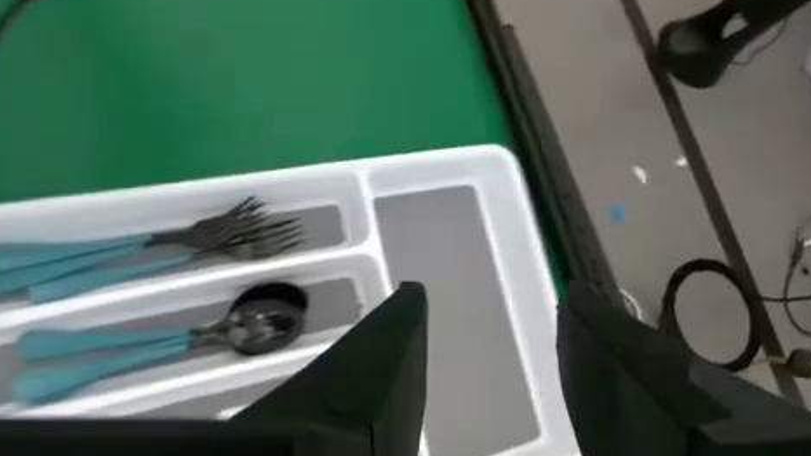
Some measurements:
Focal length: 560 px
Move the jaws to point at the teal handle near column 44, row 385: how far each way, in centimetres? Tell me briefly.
Shift 24.5 cm to the left and 16.3 cm down.
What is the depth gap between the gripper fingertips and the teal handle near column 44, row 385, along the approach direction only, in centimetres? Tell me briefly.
I'd say 17.9 cm.
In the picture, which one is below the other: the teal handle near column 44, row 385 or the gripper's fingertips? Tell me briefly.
In the picture, the teal handle near column 44, row 385 is below the gripper's fingertips.
